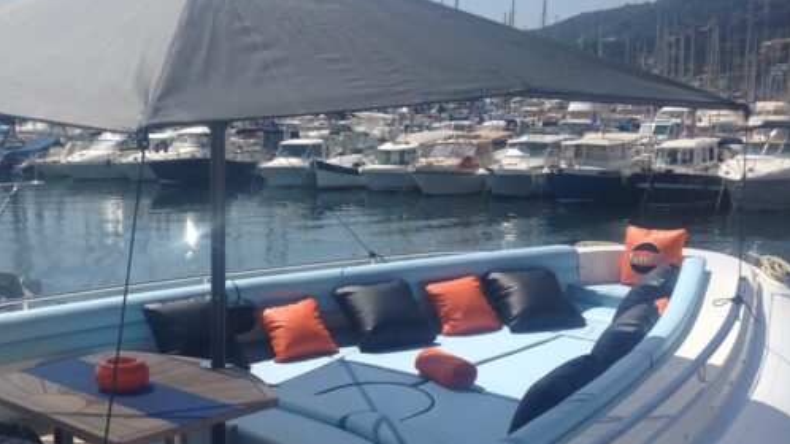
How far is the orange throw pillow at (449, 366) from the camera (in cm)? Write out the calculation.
Endpoints: (415, 358), (475, 382)
Physical size ≈ 31.5 cm
Size in the image = sqrt((475 - 415)^2 + (382 - 358)^2) = 65 px
Focal length ≈ 890 px
Distance = focal length * physical size / size in the image = 890 * 31.5 / 65 = 431.3 cm
